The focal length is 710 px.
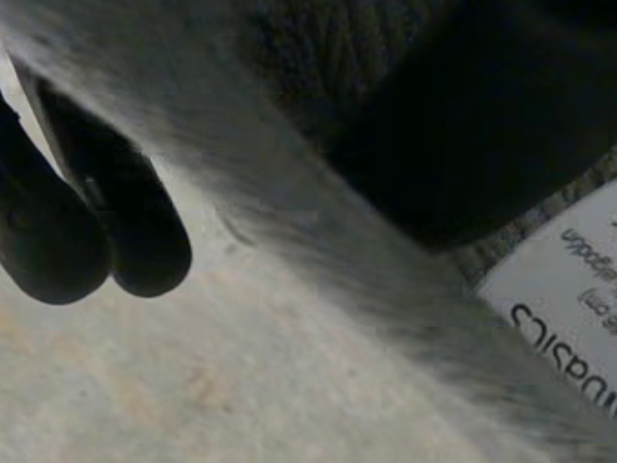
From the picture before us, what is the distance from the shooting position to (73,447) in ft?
2.091

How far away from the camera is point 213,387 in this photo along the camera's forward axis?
2.175ft

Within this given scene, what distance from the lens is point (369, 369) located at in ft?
2.222

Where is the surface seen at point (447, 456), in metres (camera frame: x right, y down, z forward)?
(0.129, 0.209, 0.653)

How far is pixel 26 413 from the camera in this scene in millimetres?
645

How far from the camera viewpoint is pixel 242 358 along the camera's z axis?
26.49 inches

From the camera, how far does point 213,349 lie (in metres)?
0.675

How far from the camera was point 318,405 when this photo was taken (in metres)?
0.662

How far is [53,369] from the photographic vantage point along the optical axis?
660mm

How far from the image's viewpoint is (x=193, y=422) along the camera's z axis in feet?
2.137
